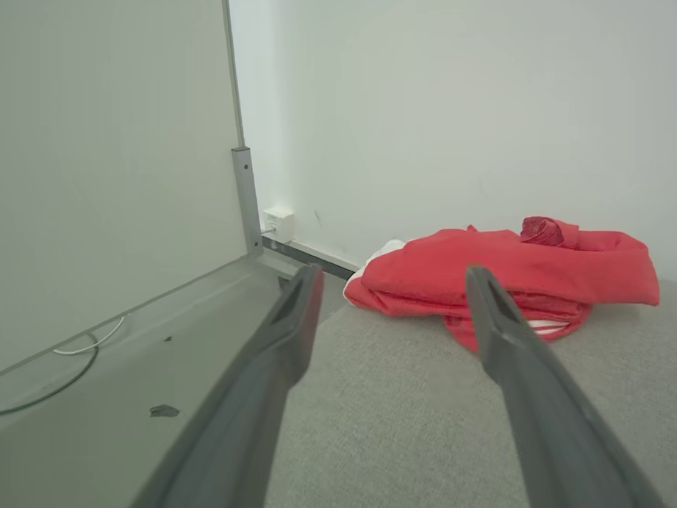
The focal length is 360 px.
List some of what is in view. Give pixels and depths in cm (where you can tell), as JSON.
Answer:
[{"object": "garment", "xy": [520, 271], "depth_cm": 29.8}, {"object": "cable", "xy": [62, 387]}]

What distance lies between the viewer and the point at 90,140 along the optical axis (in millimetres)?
695

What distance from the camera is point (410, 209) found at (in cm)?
83.8

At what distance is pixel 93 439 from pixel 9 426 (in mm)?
158

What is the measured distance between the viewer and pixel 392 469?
0.233 metres

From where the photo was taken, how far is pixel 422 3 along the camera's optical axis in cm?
67.9

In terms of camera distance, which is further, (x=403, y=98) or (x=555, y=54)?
(x=403, y=98)

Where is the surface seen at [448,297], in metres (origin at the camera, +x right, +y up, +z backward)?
(0.100, -0.039, -0.314)

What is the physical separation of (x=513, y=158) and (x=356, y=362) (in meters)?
0.548

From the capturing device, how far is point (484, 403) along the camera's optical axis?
26.2cm

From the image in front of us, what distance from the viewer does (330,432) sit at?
263 mm

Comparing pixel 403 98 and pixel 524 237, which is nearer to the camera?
pixel 524 237

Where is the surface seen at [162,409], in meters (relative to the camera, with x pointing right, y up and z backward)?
(-0.320, -0.286, -0.672)

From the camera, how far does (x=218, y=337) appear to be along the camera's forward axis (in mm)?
867

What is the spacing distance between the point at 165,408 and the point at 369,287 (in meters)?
0.521

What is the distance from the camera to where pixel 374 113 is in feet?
2.688

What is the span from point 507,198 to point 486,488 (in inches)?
23.56

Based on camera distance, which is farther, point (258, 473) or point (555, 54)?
point (555, 54)
